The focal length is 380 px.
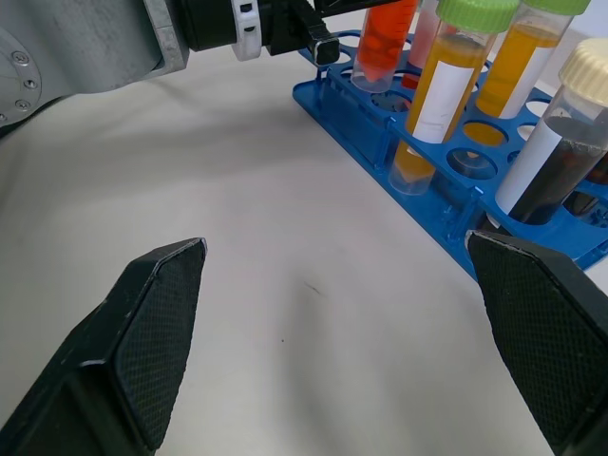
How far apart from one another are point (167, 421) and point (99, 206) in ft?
0.600

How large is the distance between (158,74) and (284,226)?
0.105 metres

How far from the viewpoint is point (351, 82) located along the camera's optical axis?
0.280 meters

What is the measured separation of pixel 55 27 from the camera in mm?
141

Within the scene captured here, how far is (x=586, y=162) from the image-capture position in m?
0.168

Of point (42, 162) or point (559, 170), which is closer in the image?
point (559, 170)

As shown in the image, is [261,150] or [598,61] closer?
[598,61]

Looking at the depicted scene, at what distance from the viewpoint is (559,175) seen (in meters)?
0.174

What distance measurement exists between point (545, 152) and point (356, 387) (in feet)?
0.457

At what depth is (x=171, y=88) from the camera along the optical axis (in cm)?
32.1

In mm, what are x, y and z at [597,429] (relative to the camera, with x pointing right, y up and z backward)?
(47, -32, -58)

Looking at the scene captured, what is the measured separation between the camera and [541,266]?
0.072 metres

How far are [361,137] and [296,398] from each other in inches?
7.61

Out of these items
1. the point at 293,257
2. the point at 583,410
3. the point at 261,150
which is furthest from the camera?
the point at 261,150

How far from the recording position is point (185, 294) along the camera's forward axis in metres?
0.086

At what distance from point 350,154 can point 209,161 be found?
10.3 cm

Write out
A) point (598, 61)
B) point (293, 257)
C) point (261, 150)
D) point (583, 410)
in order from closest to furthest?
point (583, 410), point (598, 61), point (293, 257), point (261, 150)

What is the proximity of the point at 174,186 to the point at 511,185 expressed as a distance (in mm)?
197

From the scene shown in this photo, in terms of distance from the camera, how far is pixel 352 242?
0.731ft

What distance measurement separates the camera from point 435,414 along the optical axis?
0.155 m

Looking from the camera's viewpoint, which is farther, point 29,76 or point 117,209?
point 117,209

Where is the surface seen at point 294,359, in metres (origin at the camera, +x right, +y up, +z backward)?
(-0.002, -0.060, -0.170)

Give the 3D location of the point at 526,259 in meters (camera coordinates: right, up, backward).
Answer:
(0.046, -0.007, -0.075)
